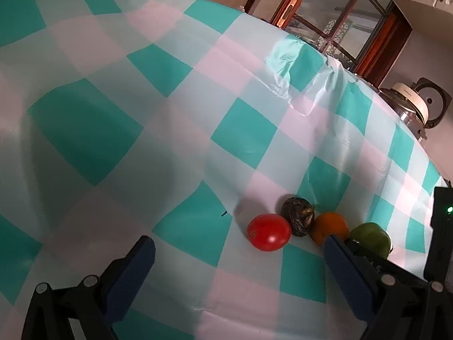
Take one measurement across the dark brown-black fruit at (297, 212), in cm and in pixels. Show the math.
Physical span ≈ 4.2 cm
Endpoints: (288, 197), (310, 231)
Span in pixels = √((310 − 288)² + (231 − 197)²) = 40 px
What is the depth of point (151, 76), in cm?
15.4
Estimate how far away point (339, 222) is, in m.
0.197
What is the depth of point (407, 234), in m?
0.247
